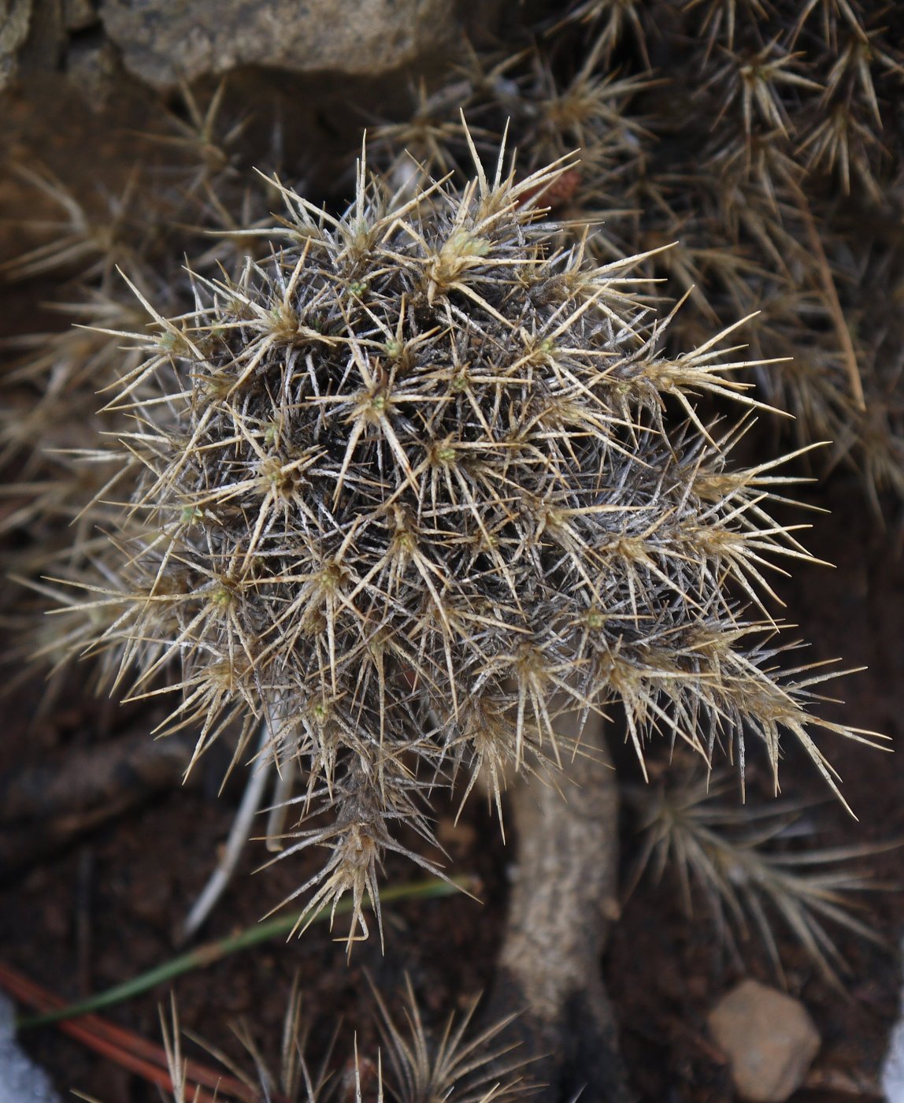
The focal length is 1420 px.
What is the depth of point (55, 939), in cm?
22.8
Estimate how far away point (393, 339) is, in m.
0.161
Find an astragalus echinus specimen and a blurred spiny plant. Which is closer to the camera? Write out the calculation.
Astragalus echinus specimen: at (441, 529), depth ≈ 16.5 cm
Blurred spiny plant: at (751, 868), depth ≈ 22.1 cm
Comparison: 16.5 < 22.1
Closer: astragalus echinus specimen
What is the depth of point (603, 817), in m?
0.212
